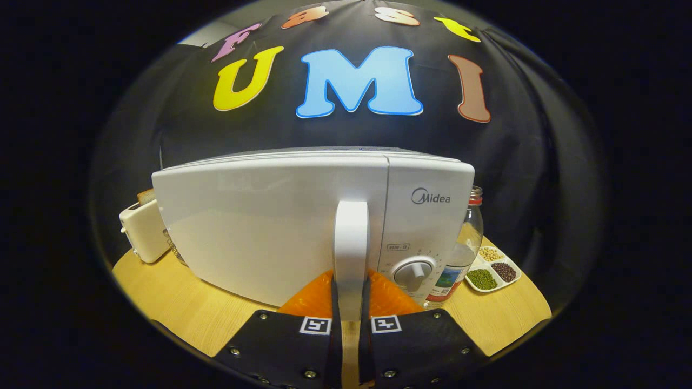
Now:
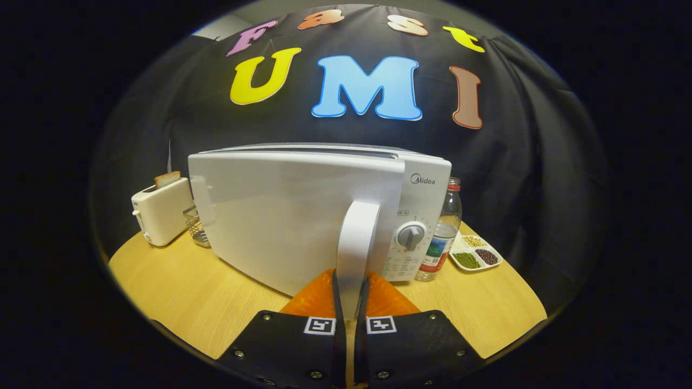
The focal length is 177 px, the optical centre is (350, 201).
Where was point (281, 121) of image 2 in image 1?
[265, 125]
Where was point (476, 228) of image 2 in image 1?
[491, 236]
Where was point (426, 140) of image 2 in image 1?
[428, 138]
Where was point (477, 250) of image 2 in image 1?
[493, 265]
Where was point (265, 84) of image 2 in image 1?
[246, 87]
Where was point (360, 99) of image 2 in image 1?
[349, 94]
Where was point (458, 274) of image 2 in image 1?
[472, 297]
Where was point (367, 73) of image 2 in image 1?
[356, 66]
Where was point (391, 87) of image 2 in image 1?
[384, 79]
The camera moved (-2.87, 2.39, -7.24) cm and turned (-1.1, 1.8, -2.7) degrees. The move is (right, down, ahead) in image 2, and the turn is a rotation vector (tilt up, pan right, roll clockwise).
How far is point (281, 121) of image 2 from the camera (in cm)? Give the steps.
In image 1: (265, 125)
Lens distortion: too large to triangulate
Depth: about 50.9 cm
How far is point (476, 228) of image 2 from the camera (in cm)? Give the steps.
In image 1: (491, 236)
Lens distortion: too large to triangulate
Depth: about 58.8 cm
